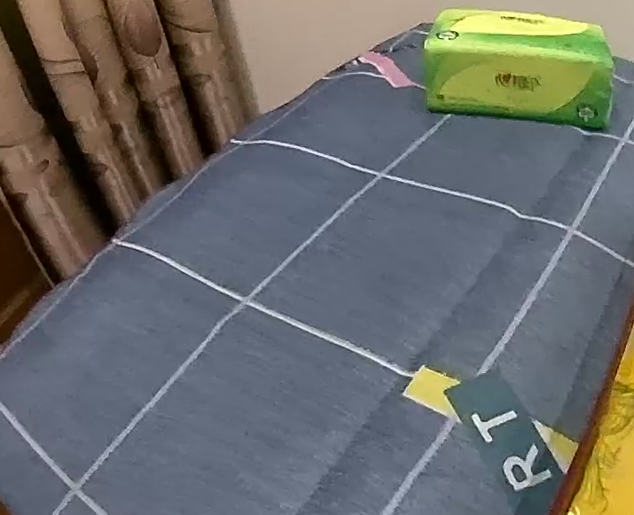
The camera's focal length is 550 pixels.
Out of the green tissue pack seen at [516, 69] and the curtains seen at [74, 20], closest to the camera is the green tissue pack.
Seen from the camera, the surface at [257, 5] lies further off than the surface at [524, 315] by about 50.9 cm.
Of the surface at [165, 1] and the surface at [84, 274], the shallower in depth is the surface at [84, 274].
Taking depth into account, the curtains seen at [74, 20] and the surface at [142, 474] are 64.1 cm apart.
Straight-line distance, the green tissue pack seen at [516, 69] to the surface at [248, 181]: 19.9 cm.
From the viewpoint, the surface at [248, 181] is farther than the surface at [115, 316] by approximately 7.3 cm.
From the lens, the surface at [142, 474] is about 21.5 cm away.
